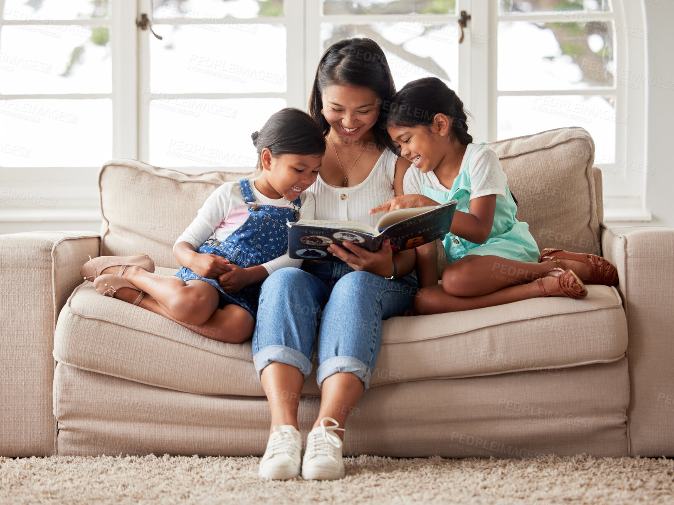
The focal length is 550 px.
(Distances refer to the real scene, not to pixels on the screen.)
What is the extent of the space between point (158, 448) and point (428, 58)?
7.27ft

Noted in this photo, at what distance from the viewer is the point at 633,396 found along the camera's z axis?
134 cm

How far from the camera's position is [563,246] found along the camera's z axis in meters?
1.80

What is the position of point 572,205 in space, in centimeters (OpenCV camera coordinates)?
(78, -15, 181)

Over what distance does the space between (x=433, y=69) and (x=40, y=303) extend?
6.96 ft

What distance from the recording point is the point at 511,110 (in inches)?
110

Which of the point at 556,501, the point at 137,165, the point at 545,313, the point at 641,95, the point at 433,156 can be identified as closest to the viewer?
the point at 556,501

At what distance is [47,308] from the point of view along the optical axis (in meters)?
1.42

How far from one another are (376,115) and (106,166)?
98cm

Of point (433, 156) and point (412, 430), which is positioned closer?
point (412, 430)

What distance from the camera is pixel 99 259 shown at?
1612mm

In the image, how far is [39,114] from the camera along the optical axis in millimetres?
2857

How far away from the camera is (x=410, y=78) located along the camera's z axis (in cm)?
279

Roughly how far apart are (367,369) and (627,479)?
602 millimetres

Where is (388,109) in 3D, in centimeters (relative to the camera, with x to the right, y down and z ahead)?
(16, -44, 170)

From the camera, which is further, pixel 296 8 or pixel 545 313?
pixel 296 8

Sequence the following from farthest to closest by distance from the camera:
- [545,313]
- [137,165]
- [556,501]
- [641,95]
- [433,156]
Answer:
[641,95] → [137,165] → [433,156] → [545,313] → [556,501]

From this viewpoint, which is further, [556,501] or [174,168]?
[174,168]

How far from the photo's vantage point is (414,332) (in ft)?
4.36

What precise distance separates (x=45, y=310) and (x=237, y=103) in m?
1.68

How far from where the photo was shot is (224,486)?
1.12 metres

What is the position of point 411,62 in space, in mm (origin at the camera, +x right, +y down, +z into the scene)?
(378, -958, 2770)

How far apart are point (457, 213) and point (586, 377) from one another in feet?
1.67
